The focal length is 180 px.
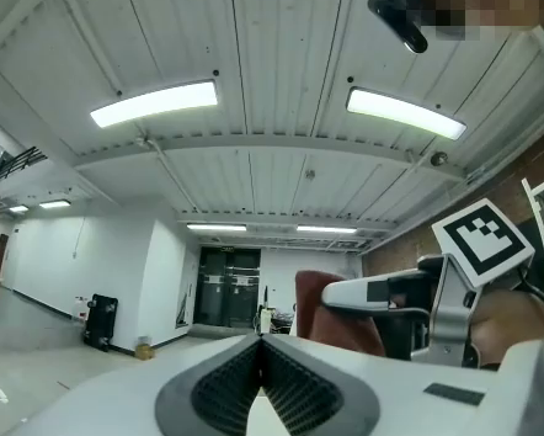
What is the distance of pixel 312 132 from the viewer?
2033mm

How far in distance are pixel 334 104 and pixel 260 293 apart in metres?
4.104

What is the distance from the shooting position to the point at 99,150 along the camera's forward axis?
1954mm

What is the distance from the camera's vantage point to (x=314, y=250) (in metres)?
4.936

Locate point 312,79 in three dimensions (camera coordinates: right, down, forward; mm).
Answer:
(371, -1253, 1508)

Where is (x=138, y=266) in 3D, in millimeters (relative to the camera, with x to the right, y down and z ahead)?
(-2154, 736, 2494)

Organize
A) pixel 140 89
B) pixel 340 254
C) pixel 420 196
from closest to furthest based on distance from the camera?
pixel 140 89, pixel 420 196, pixel 340 254

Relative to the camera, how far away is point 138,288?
234.7 centimetres

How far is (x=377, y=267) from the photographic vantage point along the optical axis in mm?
4154

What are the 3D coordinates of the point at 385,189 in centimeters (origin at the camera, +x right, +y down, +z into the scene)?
(187.4, -51.4, 287.1)

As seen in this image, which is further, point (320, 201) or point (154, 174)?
point (320, 201)

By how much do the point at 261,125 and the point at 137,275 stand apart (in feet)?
9.265

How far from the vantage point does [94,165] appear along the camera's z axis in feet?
6.980

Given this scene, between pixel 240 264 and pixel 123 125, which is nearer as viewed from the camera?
pixel 123 125

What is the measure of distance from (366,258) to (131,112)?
5438 mm

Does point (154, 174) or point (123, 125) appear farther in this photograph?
point (154, 174)

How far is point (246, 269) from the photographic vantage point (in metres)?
4.603

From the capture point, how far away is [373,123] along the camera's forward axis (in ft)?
6.123

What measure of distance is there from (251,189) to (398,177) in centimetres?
228.6

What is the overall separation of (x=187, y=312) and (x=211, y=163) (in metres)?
3.571

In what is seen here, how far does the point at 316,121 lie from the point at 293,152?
16.26 inches

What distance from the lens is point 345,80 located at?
1.482 meters

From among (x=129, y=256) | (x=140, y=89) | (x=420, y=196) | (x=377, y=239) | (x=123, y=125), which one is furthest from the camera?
(x=377, y=239)
